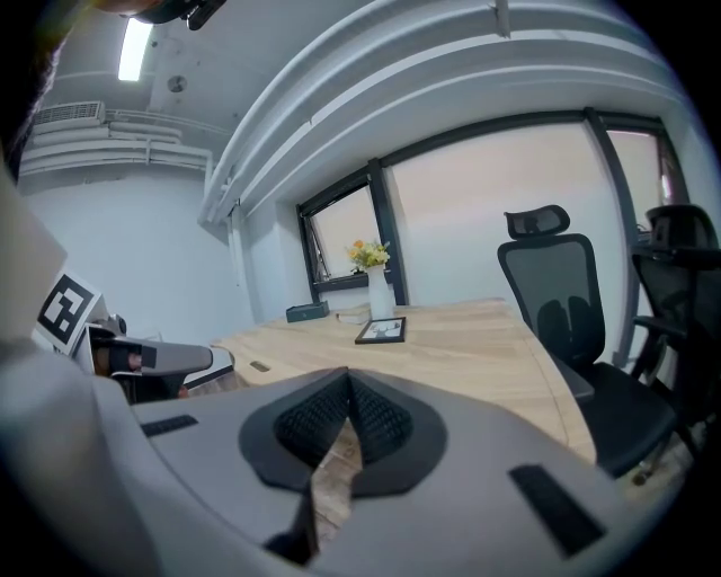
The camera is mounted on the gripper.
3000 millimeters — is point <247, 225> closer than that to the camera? Yes
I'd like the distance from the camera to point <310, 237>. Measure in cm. ~165.9 centimeters
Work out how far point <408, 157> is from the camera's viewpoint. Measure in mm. ~1005 millimeters
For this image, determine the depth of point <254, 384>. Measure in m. ~0.351 meters
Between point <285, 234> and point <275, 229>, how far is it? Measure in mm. ~110 millimeters
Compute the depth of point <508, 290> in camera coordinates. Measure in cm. ~82.5 centimeters
